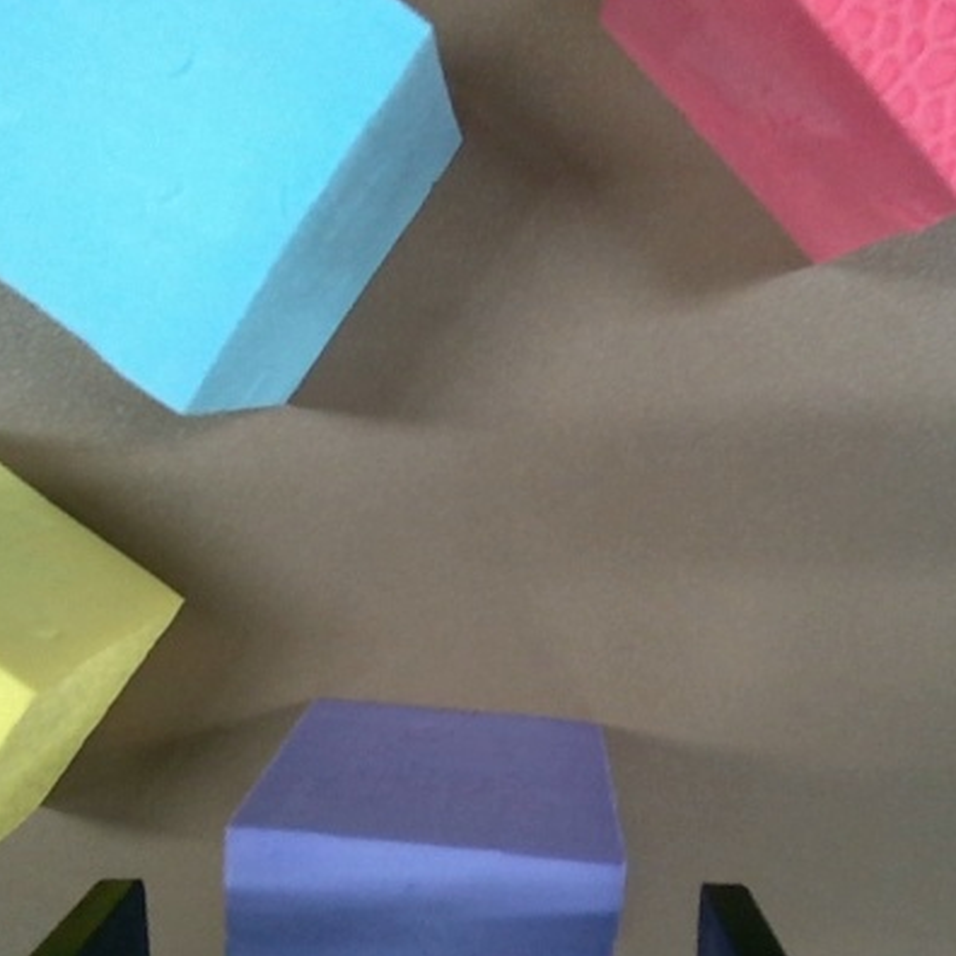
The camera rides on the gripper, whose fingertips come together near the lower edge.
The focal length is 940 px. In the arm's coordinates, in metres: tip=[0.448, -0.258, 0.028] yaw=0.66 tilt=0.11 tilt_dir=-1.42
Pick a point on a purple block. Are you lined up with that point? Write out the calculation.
Purple block: at (428, 855)
Where the gripper would land: (422, 936)
Gap right in the picture: about 0.004 m
Gap up in the picture: about 0.027 m
Picture right, in the arm's axes = (cos(yaw), sin(yaw)) = (cos(0.66), sin(0.66)) = (0.790, 0.613)
Picture up, in the arm's axes = (-sin(yaw), cos(yaw)) = (-0.613, 0.790)
Move = gap right * picture right + gap up * picture up = 0.004 * (0.790, 0.613) + 0.027 * (-0.613, 0.790) = (-0.013, 0.024) m
Goal = tip + move = (0.448, -0.258) + (-0.013, 0.024) = (0.435, -0.234) m
Distance to move = sqrt((-0.013)^2 + 0.024^2) = 0.027 m
Lined up (within 0.02 m)? 0.027 >= 0.02, so no
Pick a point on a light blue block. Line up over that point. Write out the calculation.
Light blue block: at (191, 172)
Where the gripper would land: (422, 936)
Gap right in the picture: about -0.023 m
Gap up in the picture: about 0.122 m
Picture right, in the arm's axes = (cos(yaw), sin(yaw)) = (cos(0.66), sin(0.66)) = (0.790, 0.613)
Picture up, in the arm's axes = (-sin(yaw), cos(yaw)) = (-0.613, 0.790)
Move = gap right * picture right + gap up * picture up = -0.023 * (0.790, 0.613) + 0.122 * (-0.613, 0.790) = (-0.093, 0.082) m
Goal = tip + move = (0.448, -0.258) + (-0.093, 0.082) = (0.355, -0.176) m
Distance to move = sqrt((-0.093)^2 + 0.082^2) = 0.124 m
Already lined up (within 0.02 m)? 0.124 >= 0.02, so no
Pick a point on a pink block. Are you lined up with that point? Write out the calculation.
Pink block: at (867, 112)
Where the gripper would land: (422, 936)
Gap right in the picture: about 0.063 m
Gap up in the picture: about 0.127 m
Picture right, in the arm's axes = (cos(yaw), sin(yaw)) = (cos(0.66), sin(0.66)) = (0.790, 0.613)
Picture up, in the arm's axes = (-sin(yaw), cos(yaw)) = (-0.613, 0.790)
Move = gap right * picture right + gap up * picture up = 0.063 * (0.790, 0.613) + 0.127 * (-0.613, 0.790) = (-0.028, 0.139) m
Goal = tip + move = (0.448, -0.258) + (-0.028, 0.139) = (0.420, -0.119) m
Distance to move = sqrt((-0.028)^2 + 0.139^2) = 0.142 m
Lined up (within 0.02 m)? 0.142 >= 0.02, so no
